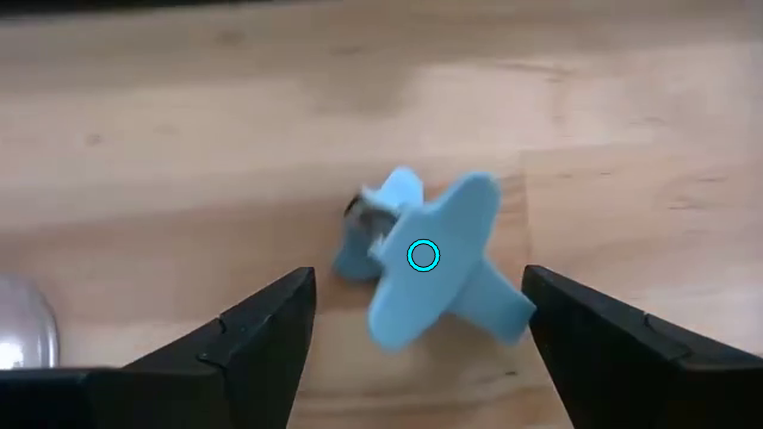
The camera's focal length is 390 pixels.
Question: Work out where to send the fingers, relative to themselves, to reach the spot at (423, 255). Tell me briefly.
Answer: It's 3 mm to the left, 17 mm up and 18 mm back.

